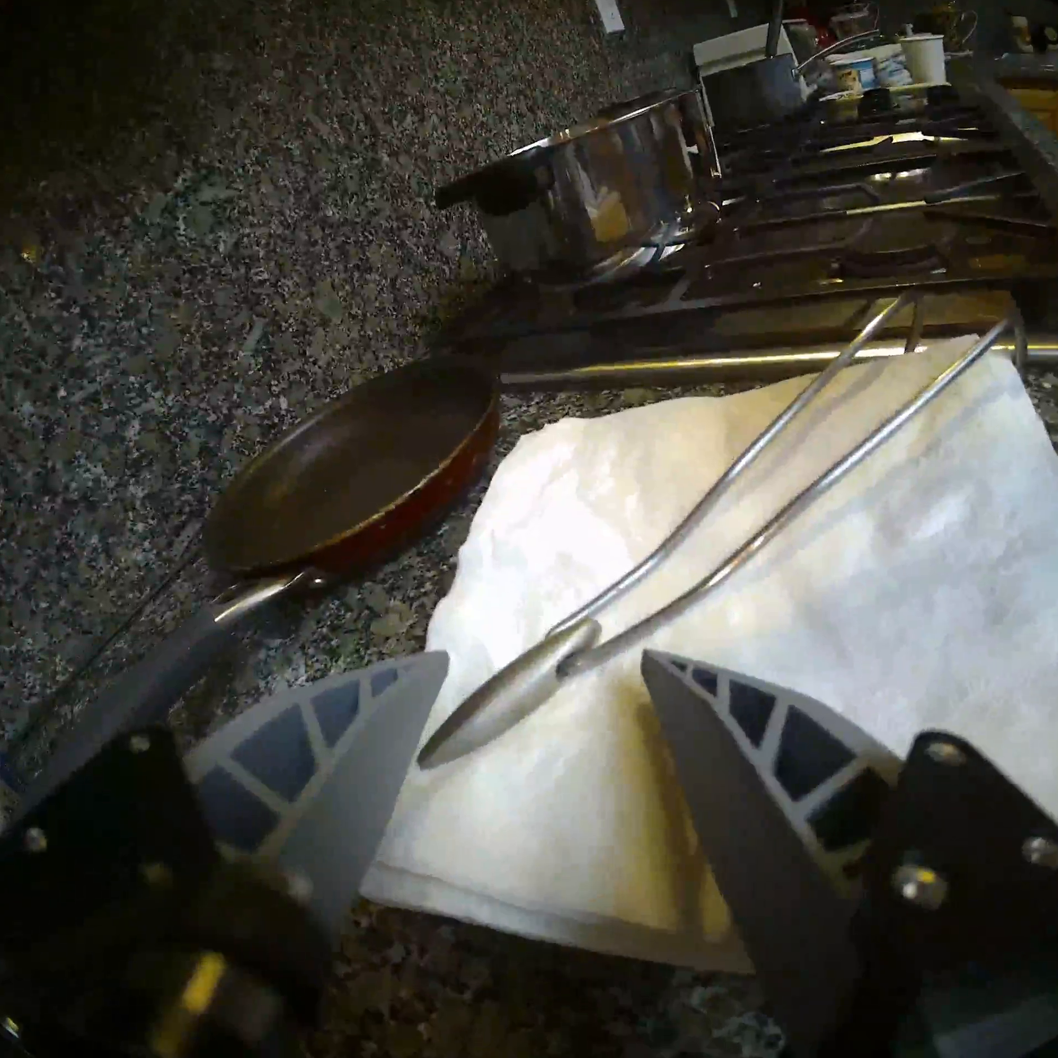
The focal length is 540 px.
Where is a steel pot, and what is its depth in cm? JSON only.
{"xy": [601, 170], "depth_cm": 33.4}
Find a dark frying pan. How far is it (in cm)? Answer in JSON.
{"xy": [357, 467], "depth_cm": 36.5}
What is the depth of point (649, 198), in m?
0.357
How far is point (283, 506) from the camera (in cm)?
35.1
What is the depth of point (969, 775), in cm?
6.0
